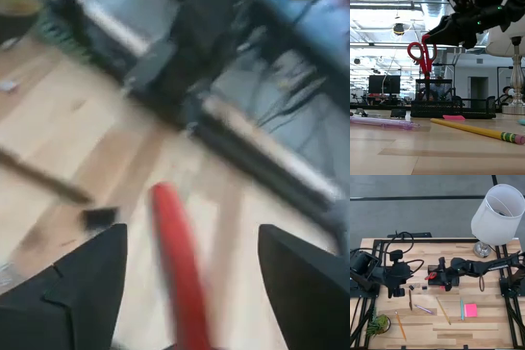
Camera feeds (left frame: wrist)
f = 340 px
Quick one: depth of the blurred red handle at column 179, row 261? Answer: Estimated at 12.2 cm.
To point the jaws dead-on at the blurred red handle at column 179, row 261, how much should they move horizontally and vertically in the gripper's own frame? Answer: 0.4 cm left and 1.5 cm down, then it's aligned.
